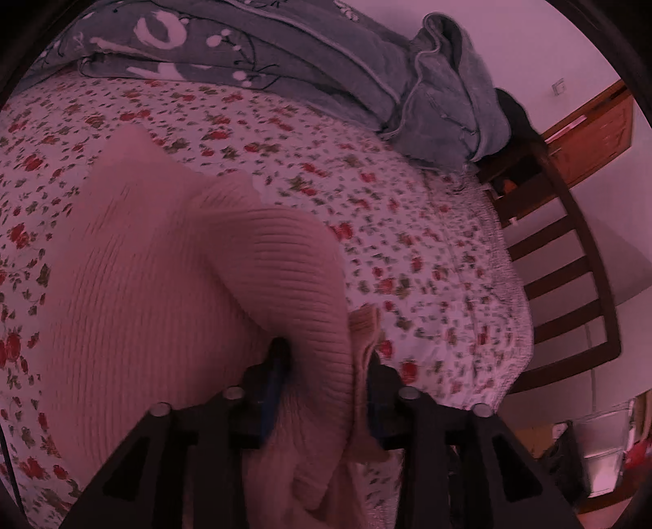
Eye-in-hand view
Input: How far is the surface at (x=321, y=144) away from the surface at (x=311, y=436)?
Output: About 360mm apart.
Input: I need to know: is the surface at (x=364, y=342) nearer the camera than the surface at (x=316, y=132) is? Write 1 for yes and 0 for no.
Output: 1
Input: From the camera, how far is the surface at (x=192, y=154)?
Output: I'd say 211mm.
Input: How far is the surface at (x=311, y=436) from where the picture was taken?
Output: Its depth is about 95mm.
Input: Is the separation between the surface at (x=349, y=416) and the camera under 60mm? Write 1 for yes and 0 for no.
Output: 0
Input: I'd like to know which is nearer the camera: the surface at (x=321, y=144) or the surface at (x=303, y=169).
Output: The surface at (x=303, y=169) is nearer.
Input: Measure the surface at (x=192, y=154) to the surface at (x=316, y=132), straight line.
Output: It comes to 206mm.
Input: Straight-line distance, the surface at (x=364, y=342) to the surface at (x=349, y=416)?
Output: The distance is about 34mm.
